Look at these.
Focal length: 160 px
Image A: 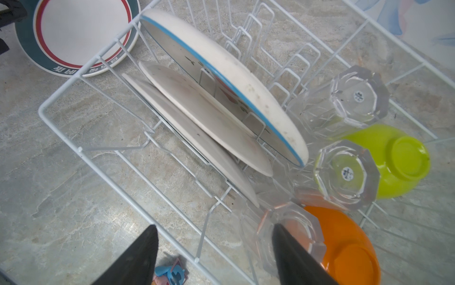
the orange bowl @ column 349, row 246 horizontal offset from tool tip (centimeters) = right by 15.7
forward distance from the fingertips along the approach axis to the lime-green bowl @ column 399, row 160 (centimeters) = 10.6
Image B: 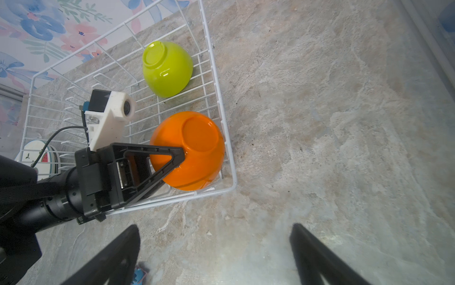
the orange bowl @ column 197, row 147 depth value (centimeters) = 21.0
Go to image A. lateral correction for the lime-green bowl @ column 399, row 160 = right
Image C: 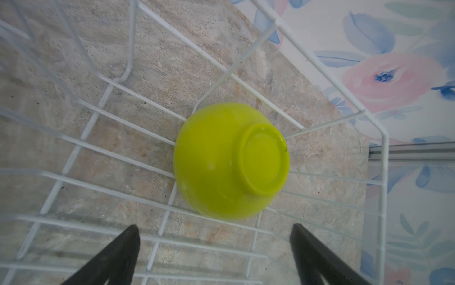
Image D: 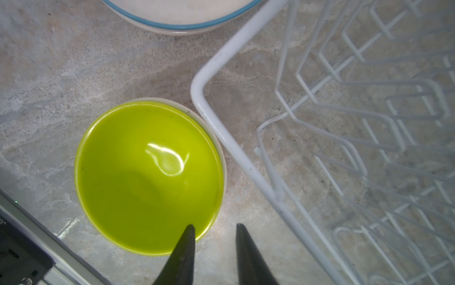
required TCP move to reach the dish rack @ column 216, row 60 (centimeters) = right by 0.1, up by 8.6, forward by 0.4
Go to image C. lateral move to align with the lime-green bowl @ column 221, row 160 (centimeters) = right by 0.6
